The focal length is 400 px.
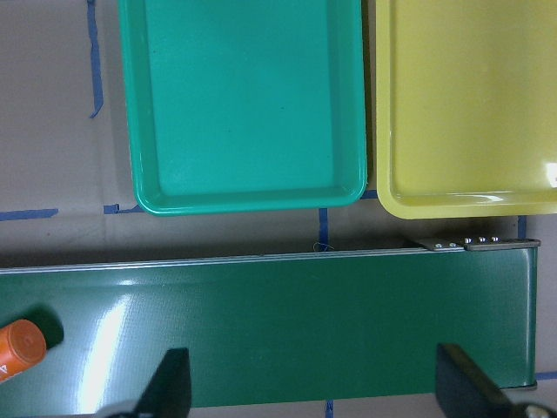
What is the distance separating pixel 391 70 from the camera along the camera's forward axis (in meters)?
0.441

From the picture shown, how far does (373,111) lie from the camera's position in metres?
0.449

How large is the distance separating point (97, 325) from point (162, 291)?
73 mm

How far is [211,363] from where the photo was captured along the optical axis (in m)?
0.409

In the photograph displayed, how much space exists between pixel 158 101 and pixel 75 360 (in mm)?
282

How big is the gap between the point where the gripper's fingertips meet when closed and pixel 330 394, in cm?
29.0

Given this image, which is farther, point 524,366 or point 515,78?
point 515,78

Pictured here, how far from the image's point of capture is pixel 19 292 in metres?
0.395

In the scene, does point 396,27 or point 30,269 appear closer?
point 30,269

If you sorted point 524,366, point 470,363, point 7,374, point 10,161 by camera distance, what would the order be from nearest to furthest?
point 470,363
point 7,374
point 524,366
point 10,161

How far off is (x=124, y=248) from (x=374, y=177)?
298 millimetres

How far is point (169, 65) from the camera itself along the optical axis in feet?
1.450

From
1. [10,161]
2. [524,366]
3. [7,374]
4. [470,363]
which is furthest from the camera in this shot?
[10,161]

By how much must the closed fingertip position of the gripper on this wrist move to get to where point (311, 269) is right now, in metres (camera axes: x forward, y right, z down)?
(0.242, 0.019, 0.002)

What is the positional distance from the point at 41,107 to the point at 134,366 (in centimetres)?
29.6

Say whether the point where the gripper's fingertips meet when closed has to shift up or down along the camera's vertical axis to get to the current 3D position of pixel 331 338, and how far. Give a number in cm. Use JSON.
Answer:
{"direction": "down", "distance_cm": 7.3}

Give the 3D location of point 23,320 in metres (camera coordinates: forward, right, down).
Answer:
(0.393, -0.251, 0.109)

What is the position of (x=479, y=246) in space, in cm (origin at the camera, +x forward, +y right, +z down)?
(40.5, 19.9, 3.8)

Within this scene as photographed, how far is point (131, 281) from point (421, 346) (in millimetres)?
299

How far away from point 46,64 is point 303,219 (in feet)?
1.083

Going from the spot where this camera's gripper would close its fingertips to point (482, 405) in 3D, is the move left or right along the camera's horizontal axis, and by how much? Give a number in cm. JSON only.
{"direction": "right", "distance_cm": 4.4}

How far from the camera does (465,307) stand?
0.411 m

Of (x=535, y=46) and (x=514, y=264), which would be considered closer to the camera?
(x=514, y=264)

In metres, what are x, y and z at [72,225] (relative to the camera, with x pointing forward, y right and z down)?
(0.460, -0.236, 0.019)

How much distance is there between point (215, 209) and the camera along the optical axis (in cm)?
43.7

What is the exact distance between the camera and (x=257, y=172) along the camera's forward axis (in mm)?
458

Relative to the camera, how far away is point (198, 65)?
0.443 meters
